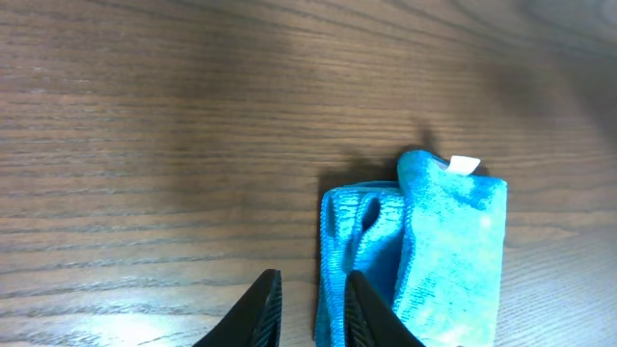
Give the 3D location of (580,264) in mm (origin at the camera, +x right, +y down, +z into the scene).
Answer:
(291, 98, 334)

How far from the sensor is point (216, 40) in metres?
0.21

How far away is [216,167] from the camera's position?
20.1cm

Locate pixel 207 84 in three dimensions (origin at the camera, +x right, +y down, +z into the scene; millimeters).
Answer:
(-67, -58, 202)

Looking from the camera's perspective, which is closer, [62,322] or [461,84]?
[62,322]

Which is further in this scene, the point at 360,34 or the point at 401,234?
the point at 360,34

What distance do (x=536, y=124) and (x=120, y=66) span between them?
37.3 centimetres

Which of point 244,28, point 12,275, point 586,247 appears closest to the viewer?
point 12,275

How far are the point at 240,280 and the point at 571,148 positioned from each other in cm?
37.3

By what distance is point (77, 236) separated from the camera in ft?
0.56

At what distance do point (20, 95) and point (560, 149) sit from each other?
456mm

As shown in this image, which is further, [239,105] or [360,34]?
[360,34]

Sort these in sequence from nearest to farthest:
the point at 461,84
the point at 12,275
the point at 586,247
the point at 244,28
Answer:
the point at 12,275 < the point at 244,28 < the point at 461,84 < the point at 586,247

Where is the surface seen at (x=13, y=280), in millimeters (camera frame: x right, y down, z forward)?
(-153, 55, 160)

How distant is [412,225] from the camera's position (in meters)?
0.20

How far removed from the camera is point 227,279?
199 mm

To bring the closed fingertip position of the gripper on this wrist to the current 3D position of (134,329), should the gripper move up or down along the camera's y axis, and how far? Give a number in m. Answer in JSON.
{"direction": "down", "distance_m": 0.056}

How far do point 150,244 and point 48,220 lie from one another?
0.05 m

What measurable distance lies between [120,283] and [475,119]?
0.31m

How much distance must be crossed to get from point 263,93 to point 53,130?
122 millimetres

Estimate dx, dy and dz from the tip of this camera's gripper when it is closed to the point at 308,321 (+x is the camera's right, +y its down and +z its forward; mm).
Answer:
(0, 69, 122)

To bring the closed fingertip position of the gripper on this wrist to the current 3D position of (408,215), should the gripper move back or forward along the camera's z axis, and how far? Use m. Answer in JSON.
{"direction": "forward", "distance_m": 0.103}

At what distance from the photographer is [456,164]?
9.29 inches

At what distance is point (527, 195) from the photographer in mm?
309

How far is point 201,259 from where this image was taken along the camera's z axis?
194 mm

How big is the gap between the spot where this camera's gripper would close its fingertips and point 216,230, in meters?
0.12

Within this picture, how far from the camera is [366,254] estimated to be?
0.20 metres
